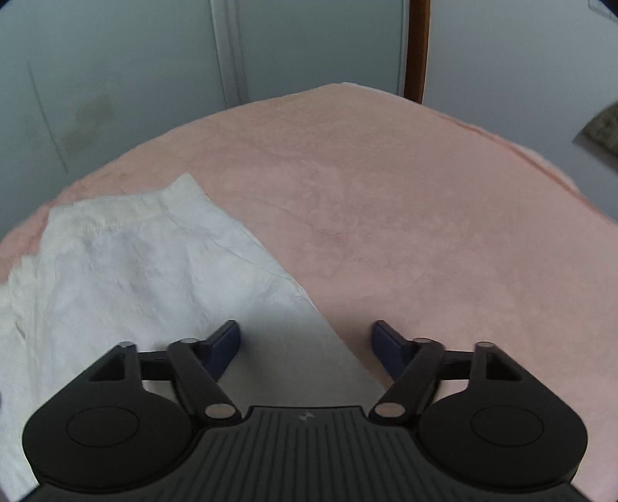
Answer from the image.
The spot at (155,402) and the spot at (167,276) differ in depth, and the closer of them is the spot at (155,402).
A straight line from the spot at (425,379) to the spot at (167,276) would be 154 mm long.
The depth of the spot at (112,246) is 163 mm.
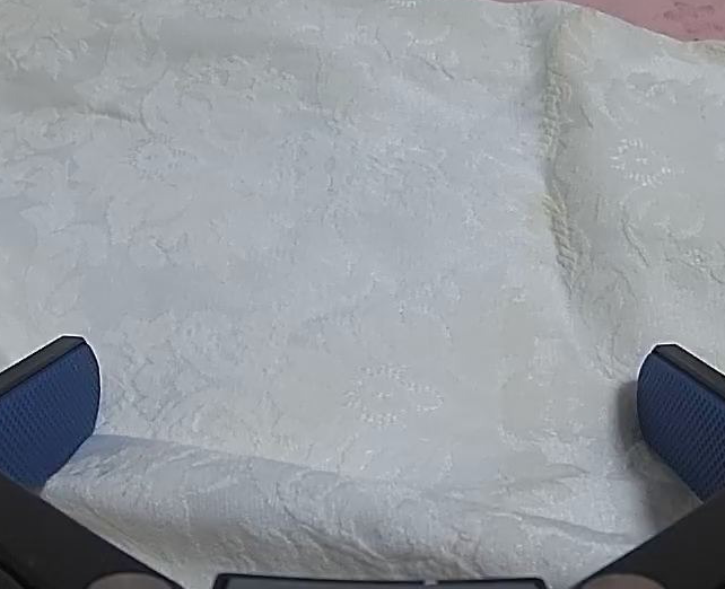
The spot at (715,58) and the spot at (605,238) differ in depth, and the closer of them is the spot at (605,238).
A straight line from the spot at (437,46) to the spot at (101,73) would be 88 mm long.
The depth of the spot at (437,46) is 206 mm.
